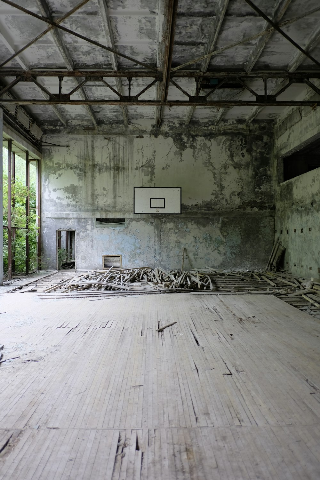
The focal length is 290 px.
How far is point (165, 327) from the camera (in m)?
4.918
